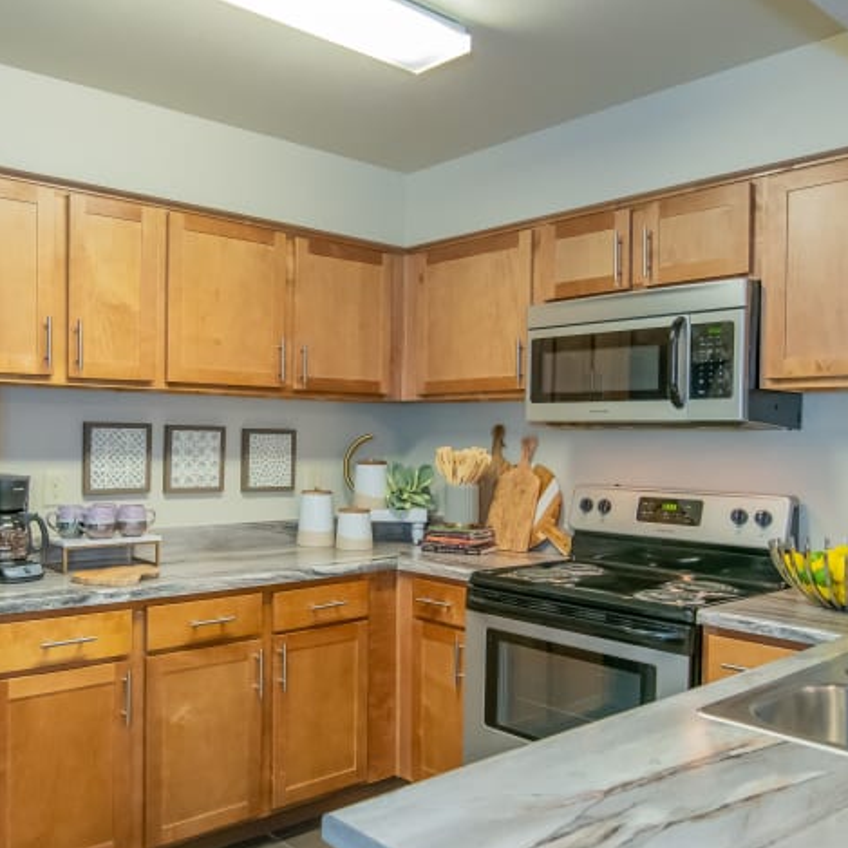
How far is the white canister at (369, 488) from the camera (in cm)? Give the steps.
Edge pixels: (371, 459), (371, 510)
Real size ≈ 20.5 cm
Size in pixels = 510 − 459 = 51 px
Focal length ≈ 900 px
Depth = focal length × real size / size in pixels = 900 × 20.5 / 51 = 361.8 cm
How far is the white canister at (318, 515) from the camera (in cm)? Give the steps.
Edge pixels: (316, 489), (315, 548)
Real size ≈ 22.3 cm
Size in pixels = √((316 − 315)² + (548 − 489)²) = 59 px
Depth = focal length × real size / size in pixels = 900 × 22.3 / 59 = 340.2 cm
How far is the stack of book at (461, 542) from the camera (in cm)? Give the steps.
Edge pixels: (422, 538), (494, 542)
Real size ≈ 26.6 cm
Size in pixels = √((494 − 422)² + (542 − 538)²) = 72 px
Depth = focal length × real size / size in pixels = 900 × 26.6 / 72 = 332.5 cm
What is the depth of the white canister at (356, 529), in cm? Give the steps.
Edge pixels: (353, 507), (353, 552)
Real size ≈ 16.8 cm
Size in pixels = 552 − 507 = 45 px
Depth = focal length × real size / size in pixels = 900 × 16.8 / 45 = 336.0 cm
